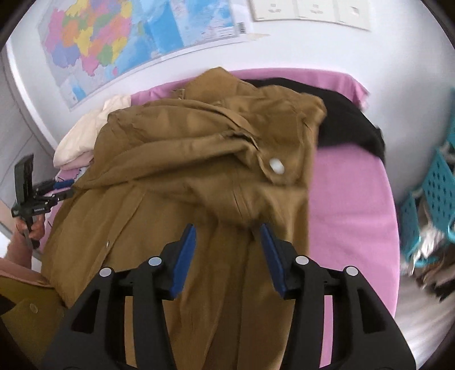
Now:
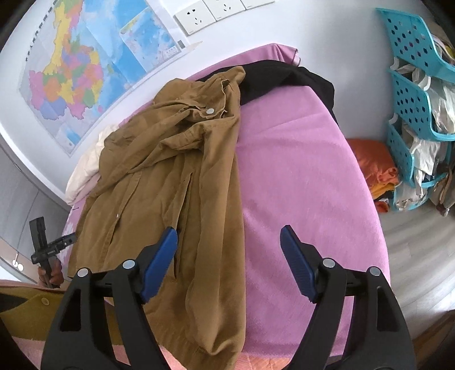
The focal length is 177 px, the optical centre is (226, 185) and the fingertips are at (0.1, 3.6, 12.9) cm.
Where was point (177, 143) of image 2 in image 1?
[217, 206]
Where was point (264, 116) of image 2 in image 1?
[332, 189]
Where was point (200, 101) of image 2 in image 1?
[254, 125]
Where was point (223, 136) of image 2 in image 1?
[293, 228]
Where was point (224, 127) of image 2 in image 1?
[294, 211]
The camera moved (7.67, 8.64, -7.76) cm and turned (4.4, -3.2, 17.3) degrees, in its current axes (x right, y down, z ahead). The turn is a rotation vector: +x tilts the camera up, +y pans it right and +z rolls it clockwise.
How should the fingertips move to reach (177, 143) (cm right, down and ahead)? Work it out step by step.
Match in image 1: (217, 206)
Lens distortion: small
Corrected for the turn = (217, 206) rotated by (-4.4, 3.2, -17.3) degrees = (235, 220)
Parallax in y = 220 - 143 = 77 px
Pixels from centre = 220 - 185 = 35 px
Depth = (focal length · move down - pixels from centre · move ahead) / parallax = (177 · 8.64 - 35 · (-7.76)) / 77 = (1529.28 - (-271.6)) / 77 = 1800.88 / 77 = 23.4 cm
Right of the camera ≈ -6.9 cm
Down from the camera ≈ -5.8 cm
Offset = (right, down, depth) - fingertips = (-6.9, -5.8, 23.4) - (0.1, 3.6, 12.9) = (-7.0, -9.4, 10.5) cm
Between the fingers? no
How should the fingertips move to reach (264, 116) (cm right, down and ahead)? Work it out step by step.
Match in image 1: (332, 189)
Lens distortion: too large to triangulate
Depth ≈ 24.1 cm
Right of the camera ≈ 5.6 cm
Down from the camera ≈ -10.1 cm
Offset = (right, down, depth) - fingertips = (5.6, -10.1, 24.1) - (0.1, 3.6, 12.9) = (5.5, -13.7, 11.2) cm
Between the fingers? no
